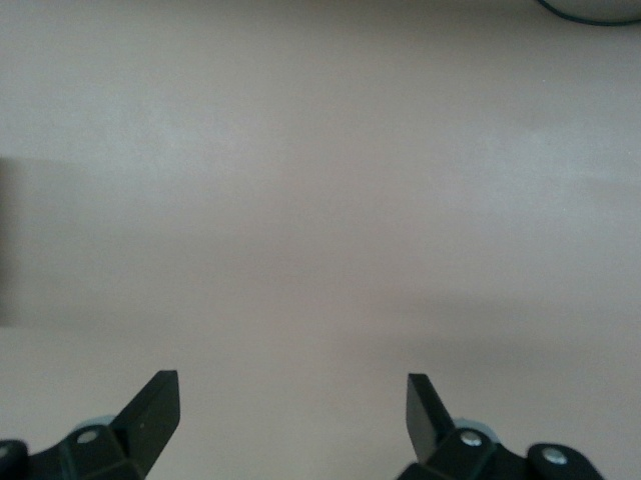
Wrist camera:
Tell me how far into the scene the spot at (268,395) sits, measured from the camera. Answer in millimetres.
=> about 594 mm
What distance separates the spot at (173,280) from the camera? Answer in millimetres.
=> about 576 mm
Which object, the spot at (447,418) or the spot at (411,60), has more distance to the camera?
=> the spot at (411,60)
